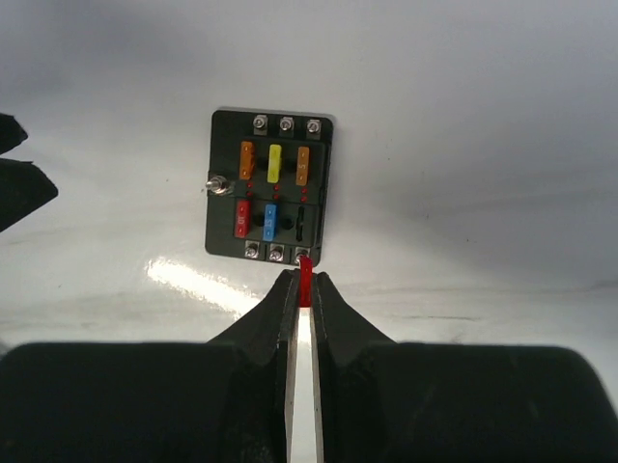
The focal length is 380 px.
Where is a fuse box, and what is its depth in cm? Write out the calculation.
Location: (269, 188)
Edges: (261, 260), (273, 111)
Size in the image = sqrt((273 - 261)^2 + (260 - 111)^2) = 149 px
Real size ≈ 8.2 cm
Depth = focal length * real size / size in the image = 380 * 8.2 / 149 = 20.9 cm
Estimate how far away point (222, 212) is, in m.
0.216
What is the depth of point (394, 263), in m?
0.213
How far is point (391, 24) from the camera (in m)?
0.192
